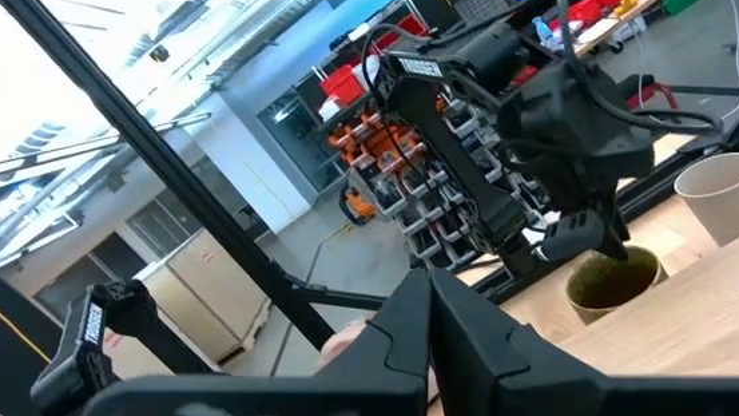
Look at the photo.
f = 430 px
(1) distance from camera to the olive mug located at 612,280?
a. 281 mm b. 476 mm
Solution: b
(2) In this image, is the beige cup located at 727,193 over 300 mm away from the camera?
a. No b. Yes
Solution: b
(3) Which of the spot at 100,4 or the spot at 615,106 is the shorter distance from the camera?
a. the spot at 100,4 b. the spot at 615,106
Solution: b
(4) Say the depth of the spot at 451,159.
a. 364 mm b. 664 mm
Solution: b
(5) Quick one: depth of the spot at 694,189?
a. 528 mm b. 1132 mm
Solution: a
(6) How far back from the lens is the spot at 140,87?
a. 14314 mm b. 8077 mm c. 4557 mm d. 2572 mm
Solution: c
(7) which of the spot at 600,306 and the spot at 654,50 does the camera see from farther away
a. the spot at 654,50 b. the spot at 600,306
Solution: a
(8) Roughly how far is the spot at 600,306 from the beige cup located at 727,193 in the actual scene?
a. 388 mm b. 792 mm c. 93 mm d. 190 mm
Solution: d
